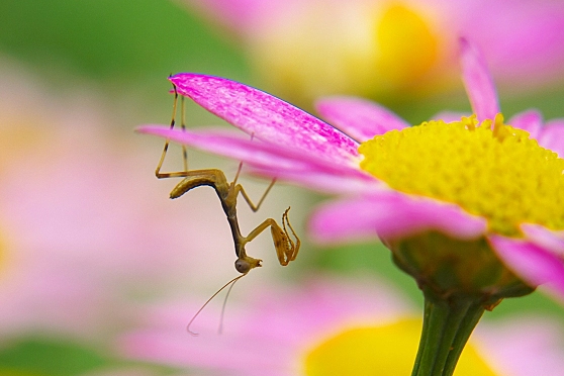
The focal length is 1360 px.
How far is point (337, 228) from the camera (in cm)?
7.2
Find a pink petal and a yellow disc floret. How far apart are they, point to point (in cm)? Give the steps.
Pink petal: at (273, 160), depth ≈ 7.5 cm
Yellow disc floret: at (486, 173), depth ≈ 8.1 cm
Offset in the image plane ≈ 1.2 cm
Depth offset = 8.1 − 7.5 = 0.6 cm
Distance = √(offset in the image plane² + depth offset²) = √(1.2² + 0.6²) = 1.3 cm
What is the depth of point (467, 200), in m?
0.079
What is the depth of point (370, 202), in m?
0.073
